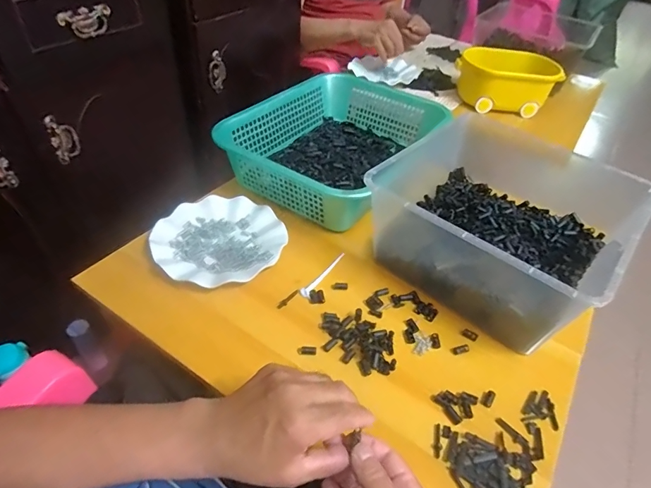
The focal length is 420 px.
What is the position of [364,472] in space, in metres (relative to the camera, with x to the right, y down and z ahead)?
(0.031, 0.183, 0.333)

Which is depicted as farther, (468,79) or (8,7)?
(468,79)

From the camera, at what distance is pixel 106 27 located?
0.701m

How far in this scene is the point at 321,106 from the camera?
2.929ft

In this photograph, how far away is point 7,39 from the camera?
1.983ft

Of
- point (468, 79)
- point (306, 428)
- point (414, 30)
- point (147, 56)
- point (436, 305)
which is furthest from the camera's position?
point (414, 30)

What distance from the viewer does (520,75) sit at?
3.235 ft

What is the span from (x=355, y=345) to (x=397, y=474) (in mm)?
166

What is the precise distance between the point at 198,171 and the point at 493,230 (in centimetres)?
74.4

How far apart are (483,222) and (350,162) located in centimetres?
25.6

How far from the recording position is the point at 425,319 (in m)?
0.542

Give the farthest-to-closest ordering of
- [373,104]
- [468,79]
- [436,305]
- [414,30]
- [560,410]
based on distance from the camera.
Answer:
[414,30] > [468,79] > [373,104] > [436,305] > [560,410]

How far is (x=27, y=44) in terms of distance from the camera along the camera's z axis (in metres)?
0.619

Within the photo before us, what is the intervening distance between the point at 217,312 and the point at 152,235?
0.156m

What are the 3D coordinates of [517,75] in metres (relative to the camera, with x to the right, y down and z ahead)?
(0.455, -0.401, 0.987)

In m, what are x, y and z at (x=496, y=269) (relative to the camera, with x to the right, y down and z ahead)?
(0.226, 0.033, 0.548)

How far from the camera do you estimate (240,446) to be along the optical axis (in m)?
0.316

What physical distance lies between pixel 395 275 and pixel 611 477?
92.3 cm

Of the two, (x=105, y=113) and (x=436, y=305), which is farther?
(x=105, y=113)

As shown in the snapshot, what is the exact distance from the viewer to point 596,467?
41.88 inches

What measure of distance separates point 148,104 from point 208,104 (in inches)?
5.60

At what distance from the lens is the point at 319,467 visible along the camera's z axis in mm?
336

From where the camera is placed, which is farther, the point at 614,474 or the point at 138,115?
the point at 614,474
